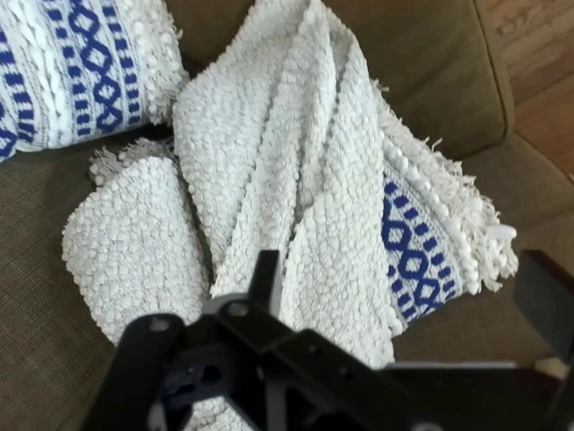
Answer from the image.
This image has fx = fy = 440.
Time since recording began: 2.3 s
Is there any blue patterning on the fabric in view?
Yes, there is blue patterning on the fabric.
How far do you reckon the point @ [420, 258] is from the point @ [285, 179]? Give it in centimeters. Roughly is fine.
20 cm
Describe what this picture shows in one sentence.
A black gripper is over a crumpled, textured white cloth with blue patterns, which lies on a brown couch.
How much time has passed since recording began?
2.3 s have passed since recording began.
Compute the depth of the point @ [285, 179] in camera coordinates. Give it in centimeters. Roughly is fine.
51 cm
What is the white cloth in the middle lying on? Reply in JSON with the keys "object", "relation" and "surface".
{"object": "white cloth", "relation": "on", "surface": "brown couch"}
